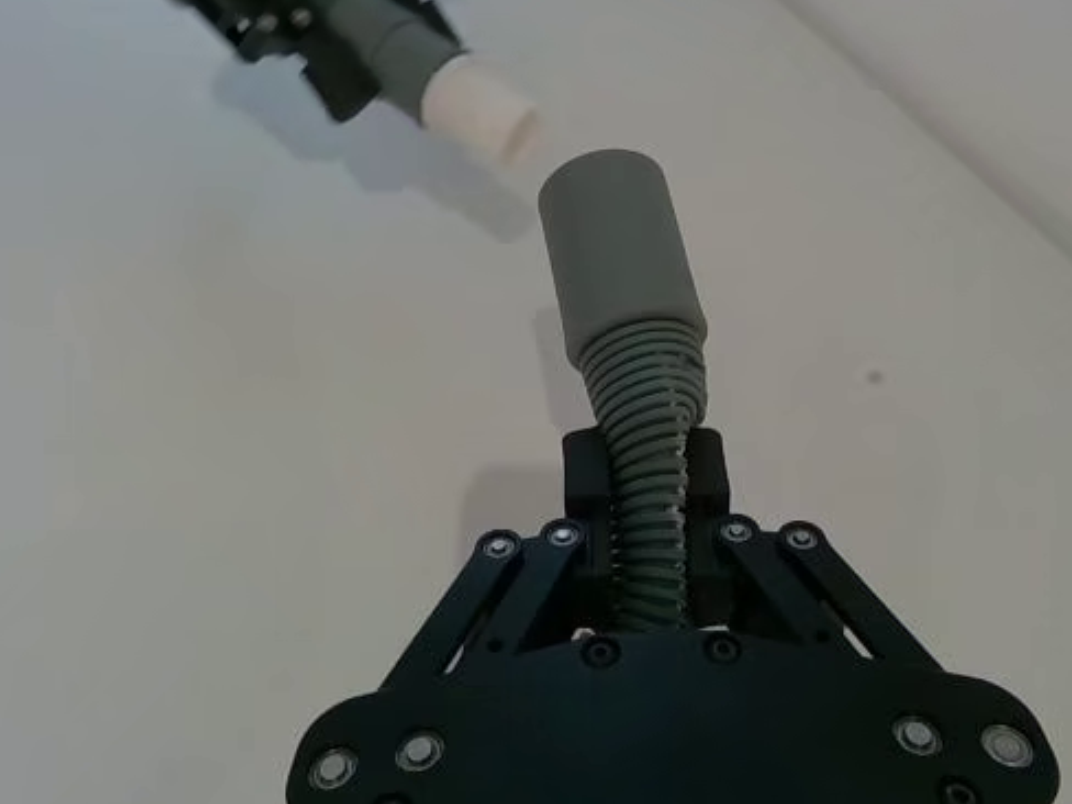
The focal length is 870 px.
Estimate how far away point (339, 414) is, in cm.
27.8
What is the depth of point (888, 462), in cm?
31.1
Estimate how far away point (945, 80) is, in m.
0.52
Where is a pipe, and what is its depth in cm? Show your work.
Position in the image: (649, 407)
Edge pixels: (590, 397), (705, 377)
Size in pixels = sqrt((705 - 590)^2 + (397 - 377)^2) = 117 px
True size ≈ 2.3 cm
Depth = focal length * true size / size in pixels = 870 * 2.3 / 117 = 17.1 cm
